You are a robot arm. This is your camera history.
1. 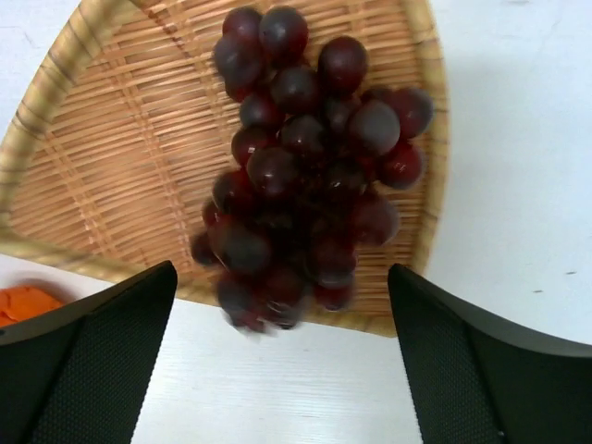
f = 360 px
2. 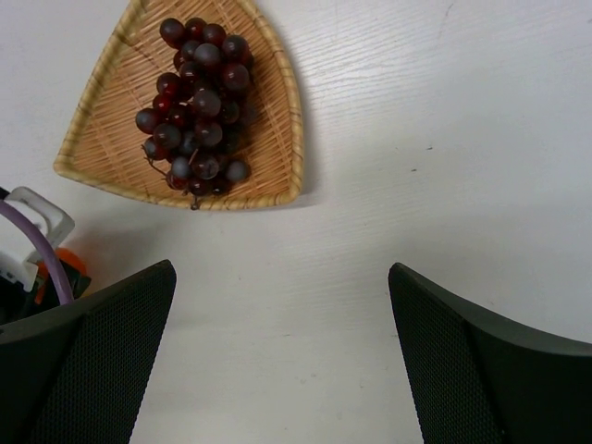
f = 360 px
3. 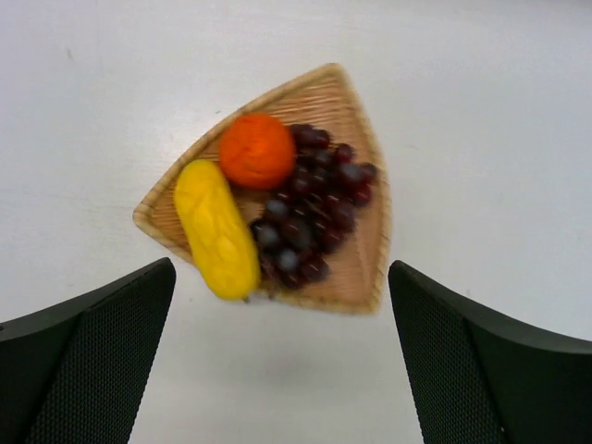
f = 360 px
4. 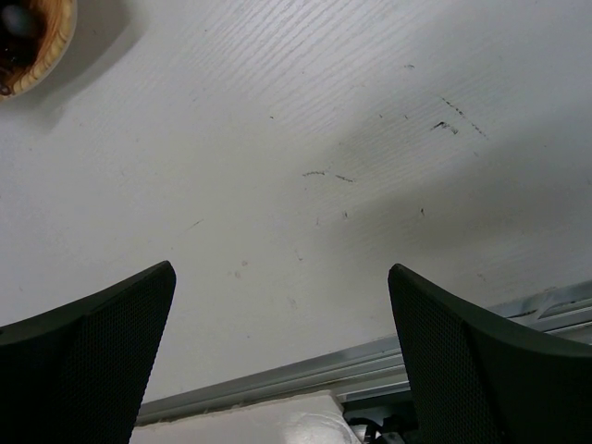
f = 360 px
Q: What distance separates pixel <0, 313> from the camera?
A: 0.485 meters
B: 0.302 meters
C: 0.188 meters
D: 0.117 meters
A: A
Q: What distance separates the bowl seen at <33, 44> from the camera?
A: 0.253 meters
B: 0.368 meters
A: A
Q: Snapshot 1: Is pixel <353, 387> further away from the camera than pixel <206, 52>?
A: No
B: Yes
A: B
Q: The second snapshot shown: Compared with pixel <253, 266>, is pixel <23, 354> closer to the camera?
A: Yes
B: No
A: A
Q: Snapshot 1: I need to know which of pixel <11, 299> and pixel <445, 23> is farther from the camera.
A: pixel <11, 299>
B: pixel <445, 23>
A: A
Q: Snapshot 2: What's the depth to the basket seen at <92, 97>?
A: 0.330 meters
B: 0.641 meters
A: A
